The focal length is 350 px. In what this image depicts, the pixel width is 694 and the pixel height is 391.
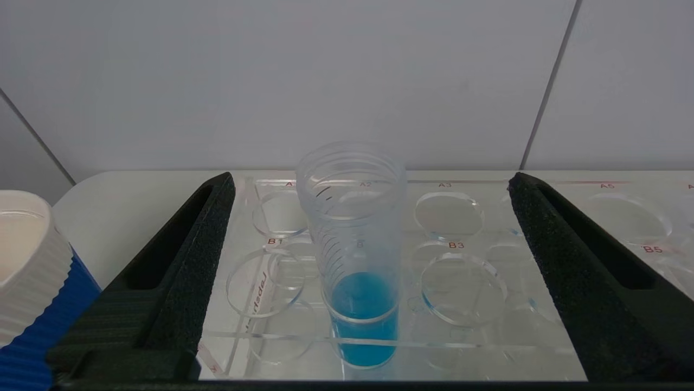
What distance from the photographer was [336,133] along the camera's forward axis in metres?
0.280

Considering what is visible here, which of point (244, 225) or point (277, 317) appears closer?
point (277, 317)

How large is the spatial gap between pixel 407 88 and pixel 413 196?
0.080 metres

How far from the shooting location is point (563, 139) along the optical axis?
0.270 m

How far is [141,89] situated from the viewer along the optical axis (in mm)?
266

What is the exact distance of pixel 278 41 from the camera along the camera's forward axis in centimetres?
23.2

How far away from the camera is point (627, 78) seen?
23.6 centimetres

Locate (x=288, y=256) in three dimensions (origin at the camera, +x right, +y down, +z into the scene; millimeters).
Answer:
(-39, 45, 252)

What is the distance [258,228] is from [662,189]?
32.3 centimetres

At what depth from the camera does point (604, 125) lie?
26.1cm

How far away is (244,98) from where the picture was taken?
0.869ft

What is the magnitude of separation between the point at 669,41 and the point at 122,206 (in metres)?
0.413

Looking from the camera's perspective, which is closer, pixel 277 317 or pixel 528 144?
pixel 277 317

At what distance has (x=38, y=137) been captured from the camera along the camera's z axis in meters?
0.322

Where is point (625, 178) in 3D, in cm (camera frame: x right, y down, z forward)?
(23.2, -1.1, 28.4)

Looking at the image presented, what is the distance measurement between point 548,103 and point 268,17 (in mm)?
204

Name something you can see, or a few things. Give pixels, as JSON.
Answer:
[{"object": "blue-pigment tube", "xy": [357, 271]}]
